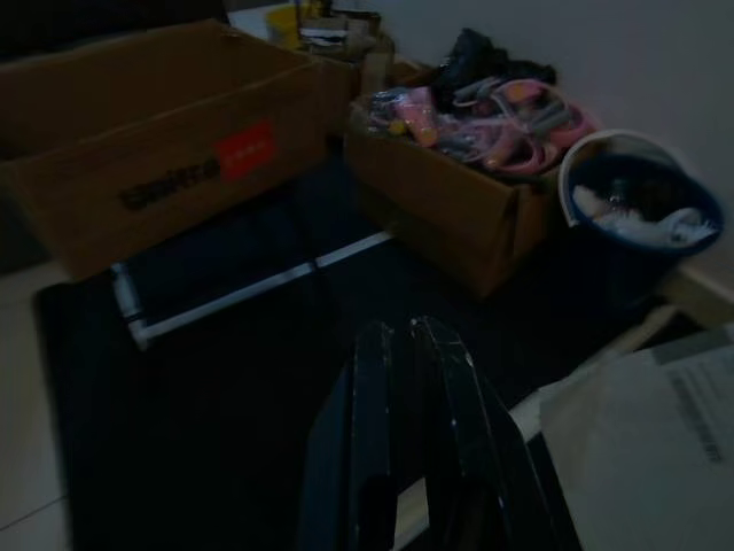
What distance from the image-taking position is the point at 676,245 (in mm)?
850

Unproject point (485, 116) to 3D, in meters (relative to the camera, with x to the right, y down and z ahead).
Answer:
(0.256, -0.355, 1.045)

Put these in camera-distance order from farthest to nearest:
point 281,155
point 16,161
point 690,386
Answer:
point 281,155 > point 16,161 > point 690,386

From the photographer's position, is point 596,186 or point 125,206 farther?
point 596,186

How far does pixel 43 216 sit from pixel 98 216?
0.06m

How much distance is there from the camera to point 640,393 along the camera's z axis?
269 millimetres

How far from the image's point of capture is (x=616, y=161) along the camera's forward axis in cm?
100.1

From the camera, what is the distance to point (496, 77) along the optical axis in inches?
44.65

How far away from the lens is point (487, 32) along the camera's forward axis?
4.100 ft

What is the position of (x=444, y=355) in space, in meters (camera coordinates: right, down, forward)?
(0.014, 0.015, 0.089)

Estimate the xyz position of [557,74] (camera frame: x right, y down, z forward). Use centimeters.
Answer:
(45.5, -49.0, 113.5)

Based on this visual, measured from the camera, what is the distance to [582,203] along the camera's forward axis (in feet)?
3.26

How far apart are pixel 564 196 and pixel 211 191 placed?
0.66m

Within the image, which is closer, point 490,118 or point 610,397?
point 610,397

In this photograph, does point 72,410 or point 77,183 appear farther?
point 72,410

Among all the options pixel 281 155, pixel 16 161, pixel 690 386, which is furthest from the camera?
pixel 281 155

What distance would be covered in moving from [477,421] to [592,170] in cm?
107.3

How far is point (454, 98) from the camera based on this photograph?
113.3 cm

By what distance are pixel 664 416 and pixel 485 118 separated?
0.89 metres

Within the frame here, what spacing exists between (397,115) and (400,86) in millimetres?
224

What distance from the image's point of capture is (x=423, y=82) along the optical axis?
49.54 inches

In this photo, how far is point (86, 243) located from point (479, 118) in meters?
0.82

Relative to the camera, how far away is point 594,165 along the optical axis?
1004mm
